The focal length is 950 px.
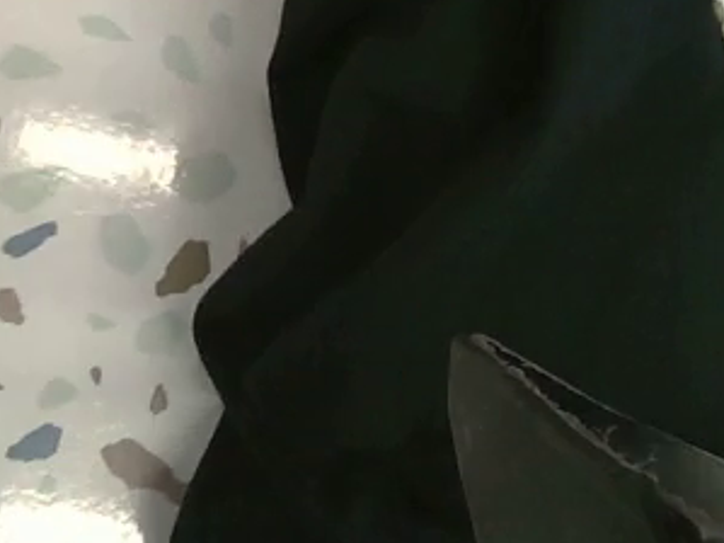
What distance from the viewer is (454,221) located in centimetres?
22.4

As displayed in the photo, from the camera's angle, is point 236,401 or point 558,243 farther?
point 236,401

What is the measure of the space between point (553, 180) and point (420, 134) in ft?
0.105

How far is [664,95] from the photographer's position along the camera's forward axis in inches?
9.01

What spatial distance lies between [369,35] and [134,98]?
75 millimetres

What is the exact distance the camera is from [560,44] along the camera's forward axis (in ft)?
0.710

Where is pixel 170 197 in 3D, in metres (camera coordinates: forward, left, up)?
(0.273, 0.056, 0.022)

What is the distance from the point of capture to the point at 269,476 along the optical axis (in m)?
0.254

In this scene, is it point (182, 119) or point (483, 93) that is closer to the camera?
point (483, 93)

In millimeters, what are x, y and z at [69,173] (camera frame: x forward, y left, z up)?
(261, 84, 28)

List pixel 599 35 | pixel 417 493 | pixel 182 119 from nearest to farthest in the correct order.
pixel 599 35 < pixel 417 493 < pixel 182 119

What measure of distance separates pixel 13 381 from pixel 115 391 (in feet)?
0.095

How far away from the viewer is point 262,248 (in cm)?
24.9

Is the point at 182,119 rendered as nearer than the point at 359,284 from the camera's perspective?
No

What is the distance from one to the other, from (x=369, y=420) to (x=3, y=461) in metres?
0.104

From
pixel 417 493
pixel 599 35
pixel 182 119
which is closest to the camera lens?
pixel 599 35

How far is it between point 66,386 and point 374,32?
0.425ft

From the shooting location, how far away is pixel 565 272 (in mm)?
232

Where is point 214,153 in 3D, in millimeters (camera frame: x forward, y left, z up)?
(278, 44, 35)

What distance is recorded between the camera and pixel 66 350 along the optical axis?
0.859 feet

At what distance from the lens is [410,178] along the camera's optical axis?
0.231 m

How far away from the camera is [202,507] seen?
0.265 meters

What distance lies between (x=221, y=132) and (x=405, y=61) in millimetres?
75
